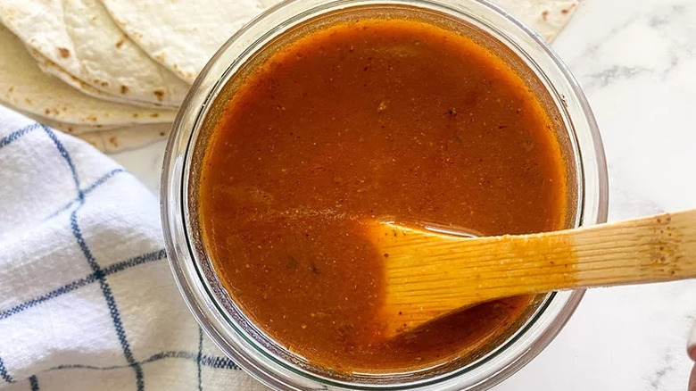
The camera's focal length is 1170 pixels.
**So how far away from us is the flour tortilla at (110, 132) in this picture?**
It's 0.371 m away.

